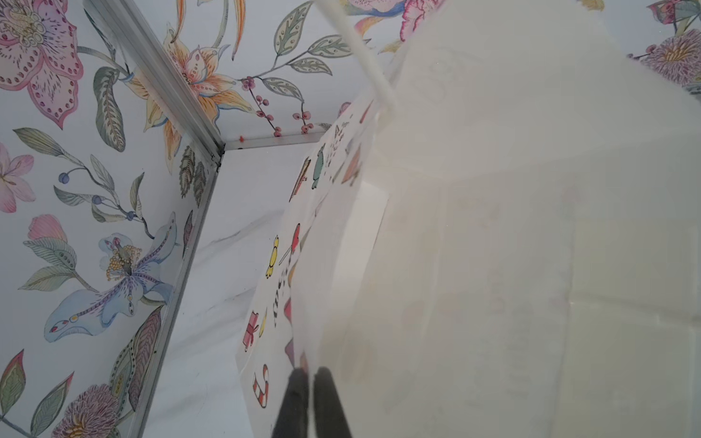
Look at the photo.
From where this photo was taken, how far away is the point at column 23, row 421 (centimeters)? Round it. 30
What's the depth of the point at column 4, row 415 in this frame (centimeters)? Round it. 28
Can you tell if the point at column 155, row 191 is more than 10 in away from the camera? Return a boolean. true
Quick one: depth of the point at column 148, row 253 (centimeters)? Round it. 46
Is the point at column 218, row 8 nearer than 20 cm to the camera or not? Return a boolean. false
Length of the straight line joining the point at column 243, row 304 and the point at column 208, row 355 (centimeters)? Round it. 7
